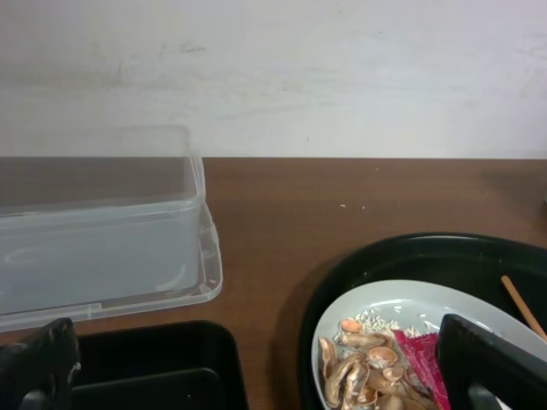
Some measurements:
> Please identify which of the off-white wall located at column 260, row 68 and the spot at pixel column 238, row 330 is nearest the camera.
the spot at pixel column 238, row 330
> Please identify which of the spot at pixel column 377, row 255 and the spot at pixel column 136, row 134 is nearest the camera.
the spot at pixel column 377, row 255
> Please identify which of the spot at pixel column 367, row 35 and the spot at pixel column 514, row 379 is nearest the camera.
the spot at pixel column 514, row 379
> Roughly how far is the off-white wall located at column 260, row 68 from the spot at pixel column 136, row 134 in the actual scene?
around 22.9 centimetres
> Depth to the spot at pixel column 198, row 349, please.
around 26.5 centimetres
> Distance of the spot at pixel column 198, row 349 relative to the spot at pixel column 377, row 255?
around 21.3 centimetres
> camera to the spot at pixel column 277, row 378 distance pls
around 27.3 centimetres
